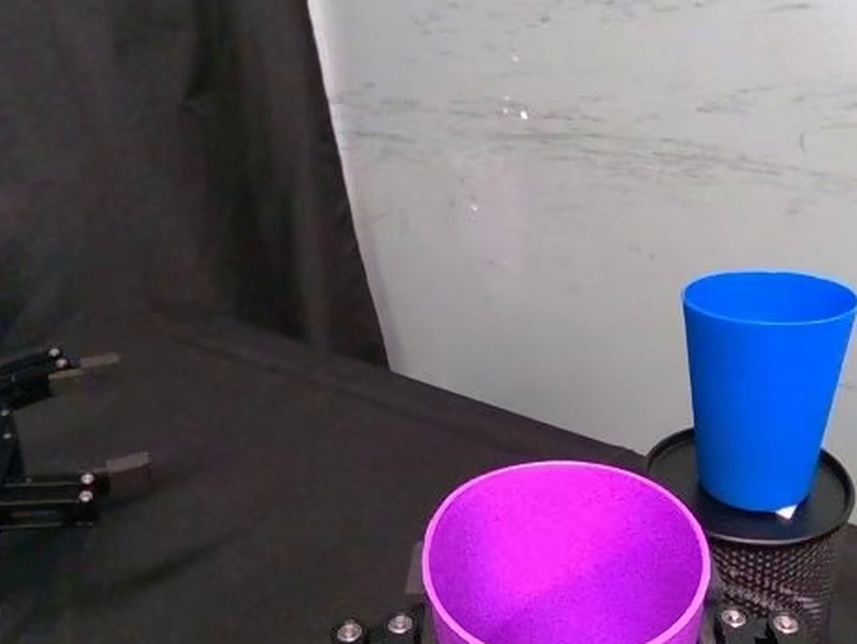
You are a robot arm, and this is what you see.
**Question:** The blue cup at (765, 331) length? A rough figure will do.
**Answer:** The longest visible dimension of the blue cup at (765, 331) is 4 inches.

**Question:** The blue cup at (765, 331) vs the purple cup at (568, 568), which is nearer the lens?
**Answer:** Between the blue cup at (765, 331) and the purple cup at (568, 568), the one more in the foreground is the purple cup.

**Question:** How about the blue cup at (765, 331), does it exceed 1.4 inches across?
**Answer:** yes

